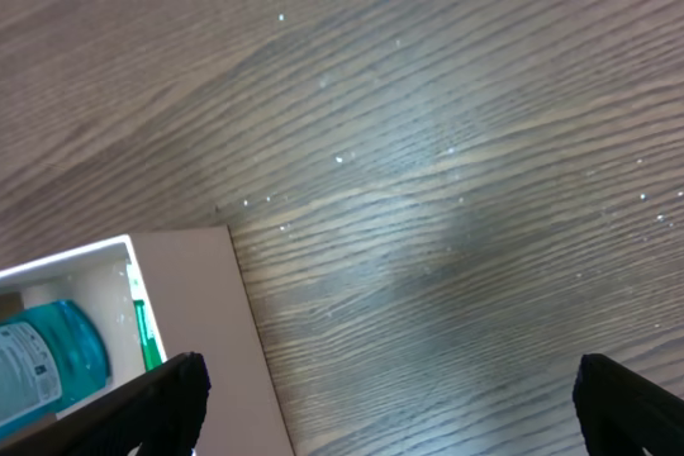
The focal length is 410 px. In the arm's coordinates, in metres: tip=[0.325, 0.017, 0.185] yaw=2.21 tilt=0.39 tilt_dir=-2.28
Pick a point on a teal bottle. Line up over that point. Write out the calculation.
Teal bottle: pixel (47, 366)
Where the gripper would land: (412, 262)
Gap right in the image ≈ -0.241 m
Gap up in the image ≈ -0.068 m
Image right, in the arm's axes = (cos(yaw), sin(yaw)) = (cos(2.21), sin(2.21)) = (-0.597, 0.803)
Image up, in the arm's axes = (-sin(yaw), cos(yaw)) = (-0.803, -0.597)
Move = gap right * image right + gap up * image up = -0.241 * (-0.597, 0.803) + (-0.068) * (-0.803, -0.597) = (0.198, -0.153) m
Goal = tip + move = (0.325, 0.017) + (0.198, -0.153) = (0.523, -0.136) m
Distance to move = sqrt(0.198^2 + (-0.153)^2) = 0.250 m
Already lined up (within 0.02 m)? 0.250 >= 0.02, so no
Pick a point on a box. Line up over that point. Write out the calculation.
Box: pixel (181, 261)
Where the gripper would land: (412, 262)
Gap right in the image ≈ -0.132 m
Gap up in the image ≈ 0.007 m
Image right, in the arm's axes = (cos(yaw), sin(yaw)) = (cos(2.21), sin(2.21)) = (-0.597, 0.803)
Image up, in the arm's axes = (-sin(yaw), cos(yaw)) = (-0.803, -0.597)
Move = gap right * image right + gap up * image up = -0.132 * (-0.597, 0.803) + 0.007 * (-0.803, -0.597) = (0.073, -0.110) m
Goal = tip + move = (0.325, 0.017) + (0.073, -0.110) = (0.398, -0.093) m
Distance to move = sqrt(0.073^2 + (-0.110)^2) = 0.132 m
Already lined up (within 0.02 m)? 0.132 >= 0.02, so no
